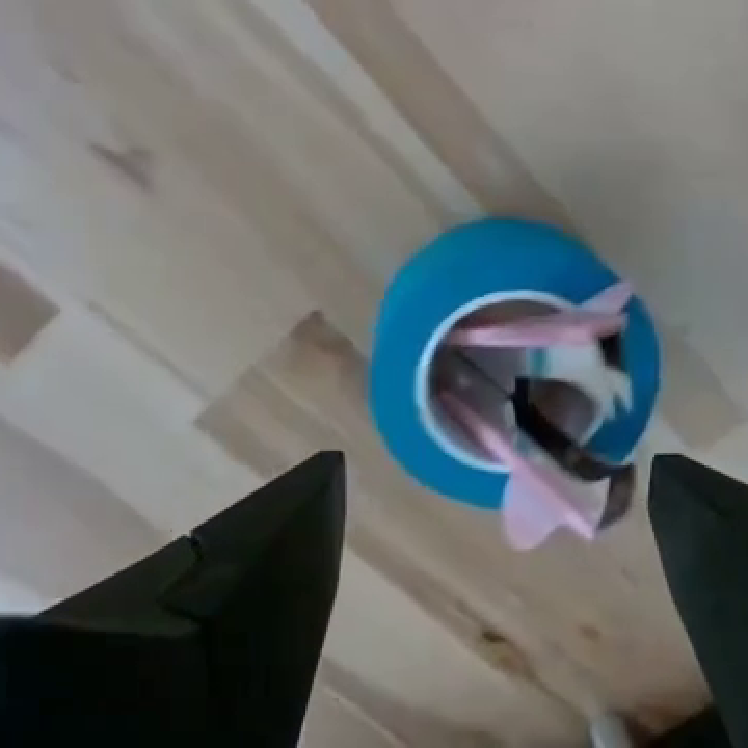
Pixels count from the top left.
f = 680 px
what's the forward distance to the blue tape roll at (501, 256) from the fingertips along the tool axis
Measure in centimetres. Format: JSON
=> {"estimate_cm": 4.8}
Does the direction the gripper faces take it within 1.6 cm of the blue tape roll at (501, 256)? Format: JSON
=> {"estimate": false}
